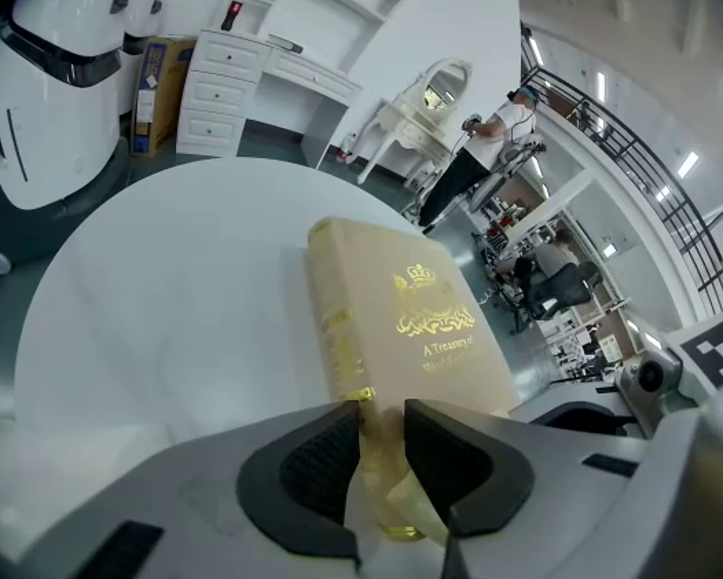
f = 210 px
Please determine how far apart pixel (450,219) and pixel (514,183) are. Give it in m. Format: JSON -> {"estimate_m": 3.490}
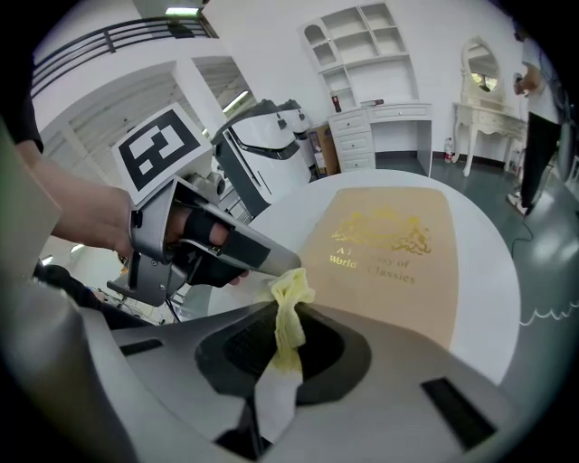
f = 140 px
Please determine how far apart pixel (167,188) and pixel (376,229) are. Give it in m. Format: JSON -> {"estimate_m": 0.179}
